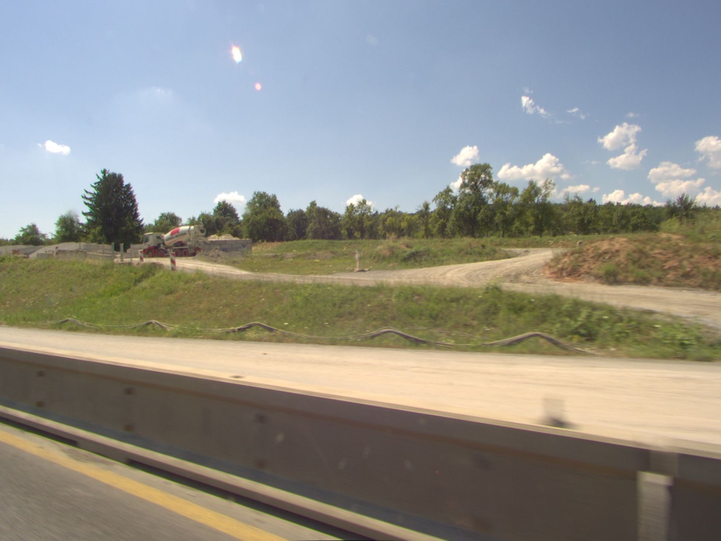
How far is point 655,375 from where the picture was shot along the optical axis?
24.9ft

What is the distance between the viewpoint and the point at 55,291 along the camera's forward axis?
26.5 m

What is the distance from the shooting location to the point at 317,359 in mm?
9138

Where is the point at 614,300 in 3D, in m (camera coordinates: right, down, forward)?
(7.93, 0.92, 14.09)

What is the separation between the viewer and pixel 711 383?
279 inches

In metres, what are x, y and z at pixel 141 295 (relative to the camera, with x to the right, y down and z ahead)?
(-11.31, 1.26, 22.42)

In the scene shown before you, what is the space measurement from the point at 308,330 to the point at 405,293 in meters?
3.88

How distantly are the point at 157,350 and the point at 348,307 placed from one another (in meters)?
7.66

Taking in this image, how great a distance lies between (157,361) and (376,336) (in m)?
5.49

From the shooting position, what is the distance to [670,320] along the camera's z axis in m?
11.9

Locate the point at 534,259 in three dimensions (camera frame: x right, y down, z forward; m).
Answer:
(11.06, -0.65, 28.59)

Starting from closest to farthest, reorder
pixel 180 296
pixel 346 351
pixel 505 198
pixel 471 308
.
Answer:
pixel 346 351
pixel 471 308
pixel 180 296
pixel 505 198

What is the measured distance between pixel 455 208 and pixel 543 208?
48.0ft

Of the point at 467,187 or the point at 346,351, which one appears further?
the point at 467,187

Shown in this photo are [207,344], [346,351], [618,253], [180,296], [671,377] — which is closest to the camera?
[671,377]

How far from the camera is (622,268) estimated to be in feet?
61.6

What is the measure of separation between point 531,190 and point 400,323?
2431 inches

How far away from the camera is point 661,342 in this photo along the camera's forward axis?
1135 centimetres

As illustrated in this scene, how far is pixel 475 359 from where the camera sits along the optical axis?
917 centimetres

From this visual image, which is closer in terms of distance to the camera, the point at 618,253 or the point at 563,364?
the point at 563,364

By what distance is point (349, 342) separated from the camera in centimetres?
1178

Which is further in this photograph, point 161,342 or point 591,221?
point 591,221

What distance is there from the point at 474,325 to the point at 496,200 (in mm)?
63686
